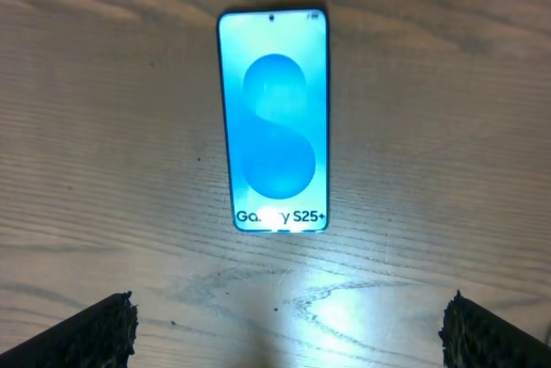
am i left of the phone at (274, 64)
nope
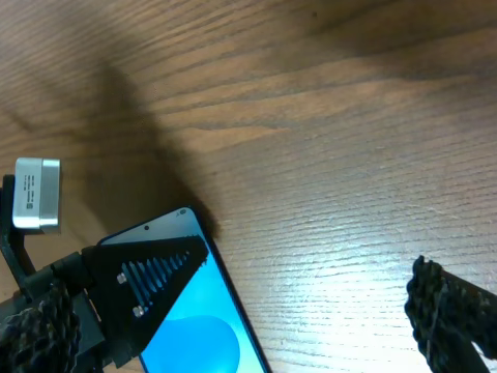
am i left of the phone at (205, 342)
nope
